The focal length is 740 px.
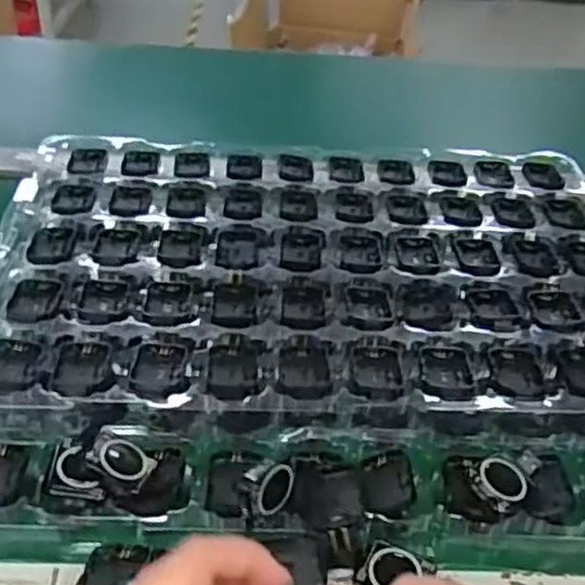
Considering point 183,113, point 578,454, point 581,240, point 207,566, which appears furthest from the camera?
point 183,113

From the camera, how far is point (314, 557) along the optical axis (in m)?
0.390

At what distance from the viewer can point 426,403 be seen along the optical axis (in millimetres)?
463

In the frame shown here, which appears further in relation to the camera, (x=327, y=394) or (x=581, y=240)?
(x=581, y=240)

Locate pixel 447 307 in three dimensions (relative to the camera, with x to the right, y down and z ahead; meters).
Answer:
(0.112, 0.011, 0.530)

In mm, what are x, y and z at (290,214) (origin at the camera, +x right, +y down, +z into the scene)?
(-2, -66, 618)

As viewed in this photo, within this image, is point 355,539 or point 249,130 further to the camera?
point 249,130

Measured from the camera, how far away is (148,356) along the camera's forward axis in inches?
18.76

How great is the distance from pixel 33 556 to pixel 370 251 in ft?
1.060

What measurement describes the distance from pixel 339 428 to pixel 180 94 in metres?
1.514

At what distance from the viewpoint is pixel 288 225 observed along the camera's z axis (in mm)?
602

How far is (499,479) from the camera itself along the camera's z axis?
0.424m

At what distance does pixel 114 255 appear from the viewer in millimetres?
558

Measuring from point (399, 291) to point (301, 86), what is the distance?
1504mm

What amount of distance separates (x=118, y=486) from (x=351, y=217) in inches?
11.99

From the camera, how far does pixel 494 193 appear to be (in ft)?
2.168

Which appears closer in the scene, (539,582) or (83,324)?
(539,582)

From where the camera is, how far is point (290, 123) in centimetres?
198.7

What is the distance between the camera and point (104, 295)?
1.716 feet

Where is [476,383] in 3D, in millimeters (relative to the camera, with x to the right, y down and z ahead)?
(119, 58, 472)

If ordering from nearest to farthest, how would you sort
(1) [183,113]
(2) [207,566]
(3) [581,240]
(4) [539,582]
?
1. (2) [207,566]
2. (4) [539,582]
3. (3) [581,240]
4. (1) [183,113]

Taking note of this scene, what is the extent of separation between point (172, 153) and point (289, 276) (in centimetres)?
20.6

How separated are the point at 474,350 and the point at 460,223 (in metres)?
0.159
